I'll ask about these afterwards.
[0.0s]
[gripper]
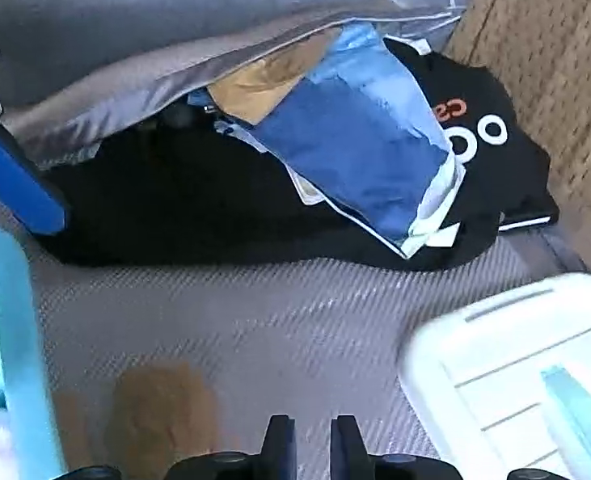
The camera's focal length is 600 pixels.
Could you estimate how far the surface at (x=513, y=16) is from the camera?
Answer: about 51.8cm
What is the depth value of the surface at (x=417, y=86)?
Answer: about 46.2cm
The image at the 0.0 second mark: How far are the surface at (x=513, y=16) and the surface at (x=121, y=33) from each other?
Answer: about 35.4cm
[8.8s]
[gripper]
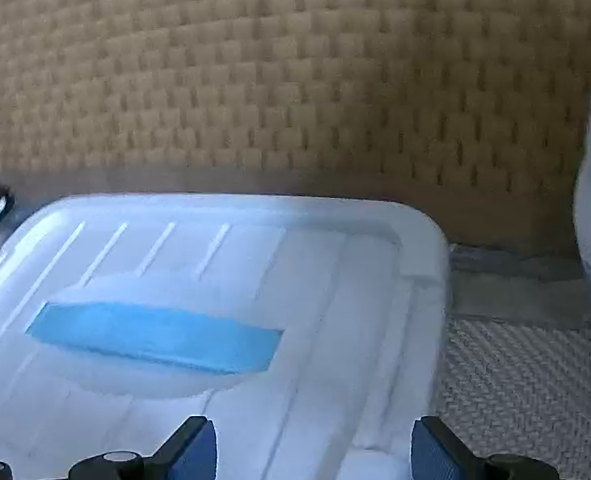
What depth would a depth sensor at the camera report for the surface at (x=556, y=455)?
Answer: about 18.6cm
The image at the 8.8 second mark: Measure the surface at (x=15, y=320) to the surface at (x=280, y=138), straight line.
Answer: about 17.3cm
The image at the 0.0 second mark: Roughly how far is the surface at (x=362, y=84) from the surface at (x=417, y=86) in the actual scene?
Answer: about 4.6cm
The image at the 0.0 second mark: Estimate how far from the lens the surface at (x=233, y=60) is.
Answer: about 43.9cm
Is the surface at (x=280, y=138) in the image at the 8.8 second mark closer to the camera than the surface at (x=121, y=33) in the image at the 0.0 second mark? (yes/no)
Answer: yes
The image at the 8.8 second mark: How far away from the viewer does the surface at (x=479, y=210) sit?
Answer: about 28.2cm
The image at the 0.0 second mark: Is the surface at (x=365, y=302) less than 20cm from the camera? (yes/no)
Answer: no
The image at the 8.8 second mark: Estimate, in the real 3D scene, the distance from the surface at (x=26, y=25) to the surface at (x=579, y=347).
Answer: about 36.4cm
